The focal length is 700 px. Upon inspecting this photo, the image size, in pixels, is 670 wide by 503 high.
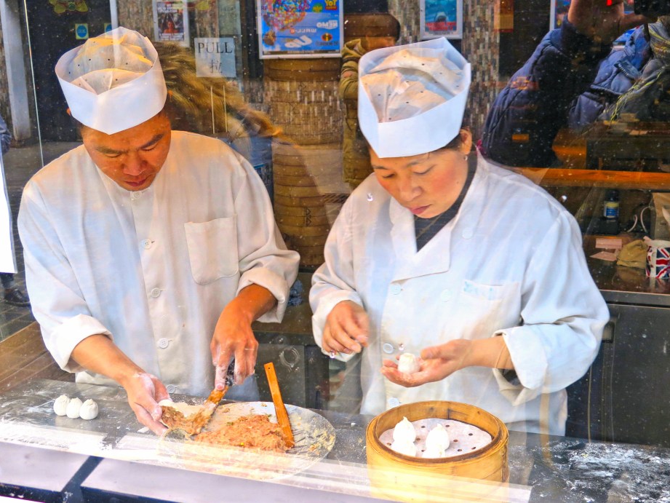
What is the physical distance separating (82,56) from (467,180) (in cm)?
90

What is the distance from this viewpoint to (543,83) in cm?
137

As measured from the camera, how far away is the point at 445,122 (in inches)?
54.0

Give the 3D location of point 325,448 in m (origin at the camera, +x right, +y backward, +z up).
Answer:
(-0.02, -1.49, -0.42)

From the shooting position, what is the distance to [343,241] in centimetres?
162

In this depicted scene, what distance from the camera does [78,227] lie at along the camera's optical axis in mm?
1693

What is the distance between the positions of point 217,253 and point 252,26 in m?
0.55

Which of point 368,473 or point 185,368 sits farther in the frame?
point 185,368

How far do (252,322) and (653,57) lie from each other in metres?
1.05

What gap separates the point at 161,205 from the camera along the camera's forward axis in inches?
66.7

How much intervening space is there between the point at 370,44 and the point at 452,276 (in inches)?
20.0

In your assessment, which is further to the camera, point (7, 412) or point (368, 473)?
point (7, 412)

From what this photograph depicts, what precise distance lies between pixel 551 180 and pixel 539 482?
0.61 m

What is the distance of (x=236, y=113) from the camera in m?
1.62

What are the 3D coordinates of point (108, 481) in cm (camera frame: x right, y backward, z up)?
(-49, -154, -50)

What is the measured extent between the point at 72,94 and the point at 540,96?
1.02 m

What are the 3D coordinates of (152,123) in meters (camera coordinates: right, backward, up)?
(-0.41, -1.58, 0.29)

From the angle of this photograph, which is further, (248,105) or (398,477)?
(248,105)

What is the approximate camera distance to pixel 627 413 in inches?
62.5

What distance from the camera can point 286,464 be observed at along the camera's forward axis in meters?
1.48

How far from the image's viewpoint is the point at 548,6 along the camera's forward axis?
1296 millimetres
